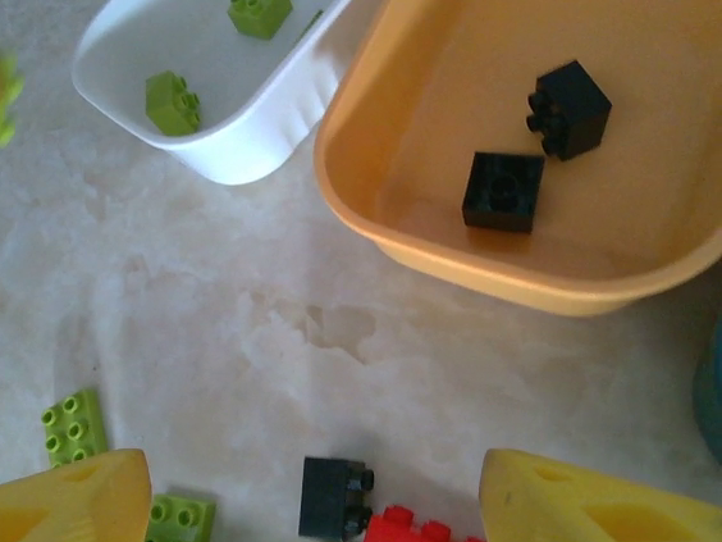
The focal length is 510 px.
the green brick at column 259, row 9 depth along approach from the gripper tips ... 32cm
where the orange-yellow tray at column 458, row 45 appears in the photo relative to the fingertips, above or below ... above
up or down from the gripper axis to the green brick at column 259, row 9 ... up
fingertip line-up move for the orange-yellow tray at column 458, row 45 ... right: 9cm / up: 7cm
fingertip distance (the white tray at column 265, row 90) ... 21cm
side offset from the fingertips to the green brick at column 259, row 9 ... left: 4cm
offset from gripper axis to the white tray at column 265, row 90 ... left: 2cm / up: 5cm
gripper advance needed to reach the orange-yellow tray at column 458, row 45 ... 26cm
